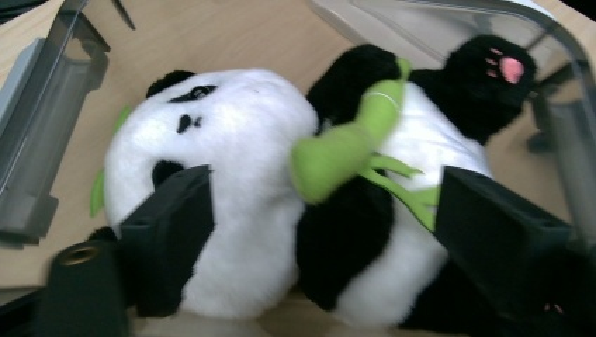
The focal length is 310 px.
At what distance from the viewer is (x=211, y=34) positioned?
0.967 ft

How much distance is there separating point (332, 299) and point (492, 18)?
0.158m

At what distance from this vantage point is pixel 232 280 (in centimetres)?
12.6

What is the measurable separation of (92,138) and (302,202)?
10.5 cm

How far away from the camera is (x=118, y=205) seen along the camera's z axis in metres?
0.136

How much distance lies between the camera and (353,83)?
0.513 feet

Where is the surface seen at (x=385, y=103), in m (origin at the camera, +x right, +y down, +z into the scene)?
(0.041, -0.031, 0.143)

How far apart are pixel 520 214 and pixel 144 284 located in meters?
0.081

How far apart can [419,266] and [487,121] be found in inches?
3.27

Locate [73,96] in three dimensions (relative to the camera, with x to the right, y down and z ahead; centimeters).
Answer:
(-10.0, -3.2, 13.5)

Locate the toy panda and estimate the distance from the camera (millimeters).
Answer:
[241,211], 120 millimeters

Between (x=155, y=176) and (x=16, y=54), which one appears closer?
(x=155, y=176)

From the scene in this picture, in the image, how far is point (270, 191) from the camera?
122 millimetres

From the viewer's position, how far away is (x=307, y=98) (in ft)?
0.565

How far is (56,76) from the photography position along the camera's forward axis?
0.419 feet

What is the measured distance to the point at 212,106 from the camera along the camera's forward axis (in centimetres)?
13.0

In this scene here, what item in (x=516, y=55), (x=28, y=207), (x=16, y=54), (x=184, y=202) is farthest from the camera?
(x=16, y=54)

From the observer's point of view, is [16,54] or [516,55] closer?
[516,55]
